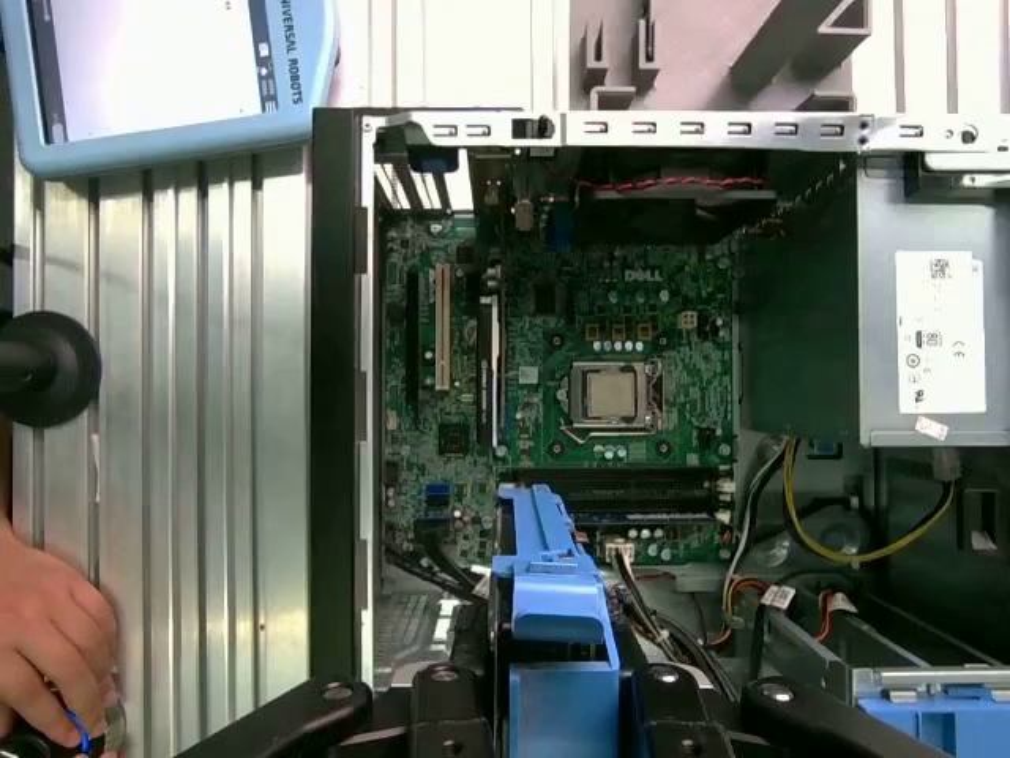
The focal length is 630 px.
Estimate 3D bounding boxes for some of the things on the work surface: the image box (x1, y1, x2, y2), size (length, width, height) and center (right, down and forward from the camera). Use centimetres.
- gray plastic part: [582, 24, 609, 92]; [4.5, 1.5, 2.9]; [6.3, -22.8, 44.4] cm
- gray plastic part: [634, 17, 660, 92]; [4.2, 1.4, 3.0]; [9.8, -22.7, 44.3] cm

